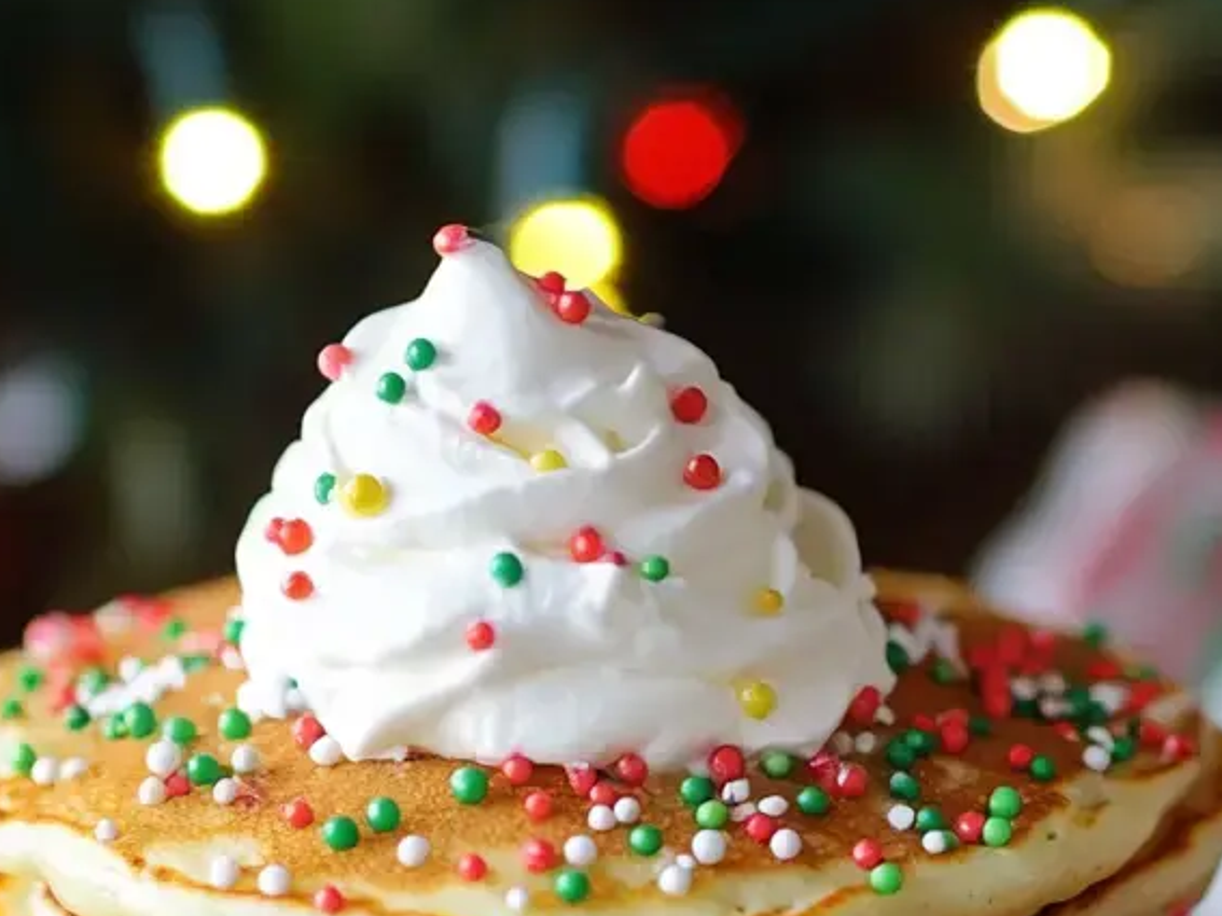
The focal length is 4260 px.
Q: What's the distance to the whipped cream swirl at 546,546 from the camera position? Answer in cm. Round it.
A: 38 cm.
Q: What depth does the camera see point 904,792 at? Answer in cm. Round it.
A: 37 cm.
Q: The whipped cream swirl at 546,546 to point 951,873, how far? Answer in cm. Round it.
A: 5 cm.
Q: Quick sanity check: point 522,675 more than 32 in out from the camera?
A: No.
